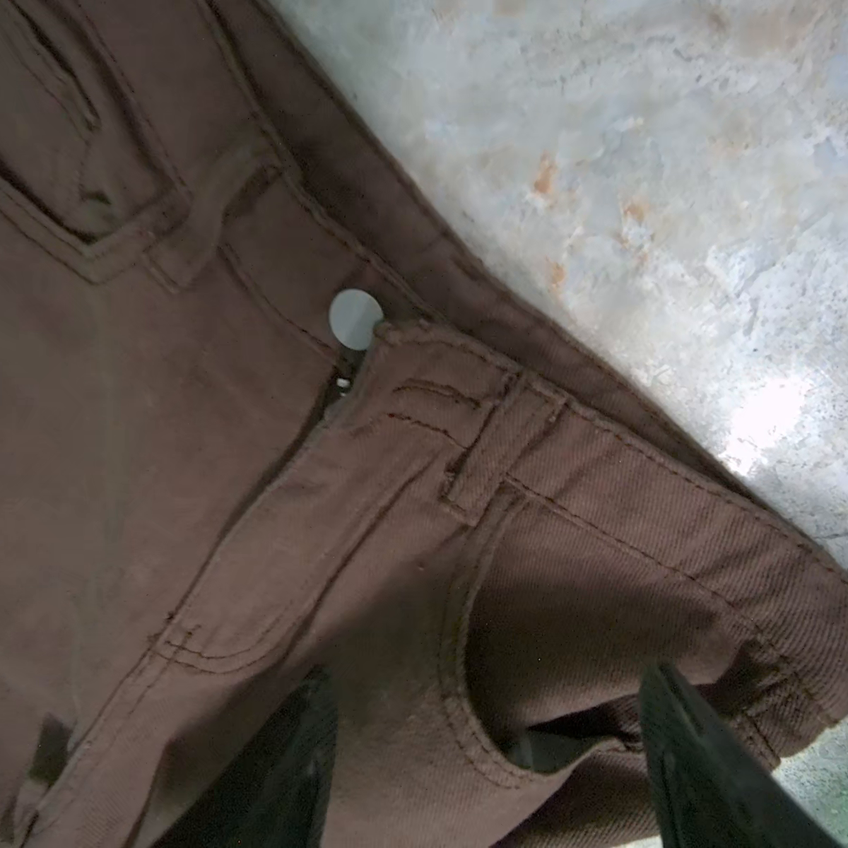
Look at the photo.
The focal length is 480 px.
Question: If the gripper visits the pale round button at (x=352, y=313) and then comes home, is the outward part of the trip rightward as seen from the wrist camera?
A. yes
B. no
Answer: B. no

Question: To nudge the pale round button at (x=352, y=313) with the gripper, which way should the gripper head, left or right, from the camera's view?
A. left
B. right
Answer: A. left

Question: Moving the fabric at (x=103, y=528) away from the photo's centre by pushing: which side is the pusher on, left or right?
A. right
B. left
Answer: A. right

